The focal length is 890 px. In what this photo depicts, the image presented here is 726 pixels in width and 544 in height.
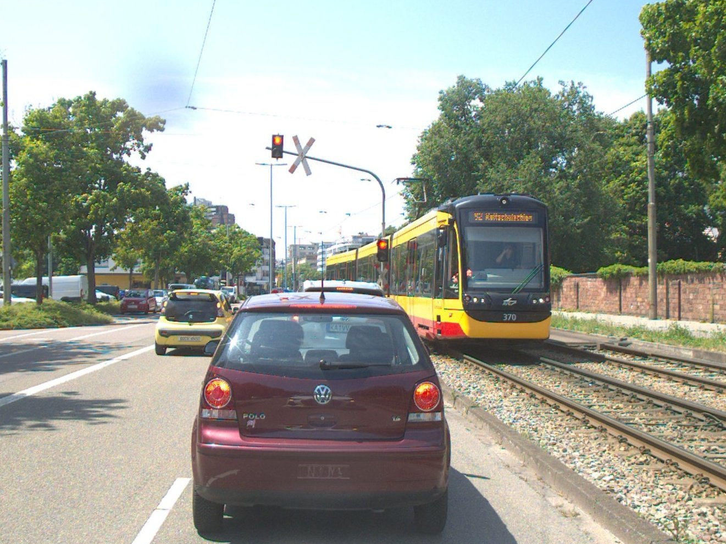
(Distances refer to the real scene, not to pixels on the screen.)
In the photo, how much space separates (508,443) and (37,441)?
186 inches

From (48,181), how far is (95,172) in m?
9.84

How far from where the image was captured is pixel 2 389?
12860 millimetres

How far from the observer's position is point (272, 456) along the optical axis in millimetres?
5024

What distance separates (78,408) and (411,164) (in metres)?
66.1

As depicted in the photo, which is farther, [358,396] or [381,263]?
[381,263]

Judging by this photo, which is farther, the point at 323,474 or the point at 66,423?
the point at 66,423

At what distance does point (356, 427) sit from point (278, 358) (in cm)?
71

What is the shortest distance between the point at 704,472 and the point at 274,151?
23546 mm

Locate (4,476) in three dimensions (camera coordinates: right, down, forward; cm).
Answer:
(-287, 156, 696)

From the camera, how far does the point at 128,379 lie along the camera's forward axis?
47.4 feet

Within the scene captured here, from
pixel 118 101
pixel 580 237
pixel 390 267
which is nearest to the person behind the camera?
pixel 390 267

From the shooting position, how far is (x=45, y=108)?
40409 millimetres

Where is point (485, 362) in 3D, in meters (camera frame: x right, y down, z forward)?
(2.63, 1.86, 19.32)

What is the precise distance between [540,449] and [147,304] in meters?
46.5

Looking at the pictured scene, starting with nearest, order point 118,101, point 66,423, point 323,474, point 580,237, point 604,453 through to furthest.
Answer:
point 323,474
point 604,453
point 66,423
point 118,101
point 580,237

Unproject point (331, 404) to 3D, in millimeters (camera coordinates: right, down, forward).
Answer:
(-181, 730, 5122)

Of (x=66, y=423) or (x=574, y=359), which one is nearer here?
(x=66, y=423)

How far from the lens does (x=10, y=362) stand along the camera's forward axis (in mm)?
18245

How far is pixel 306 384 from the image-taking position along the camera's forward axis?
511 cm

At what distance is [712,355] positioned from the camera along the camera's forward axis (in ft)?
64.7

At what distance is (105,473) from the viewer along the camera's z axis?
7.24m

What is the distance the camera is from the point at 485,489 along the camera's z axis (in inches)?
275
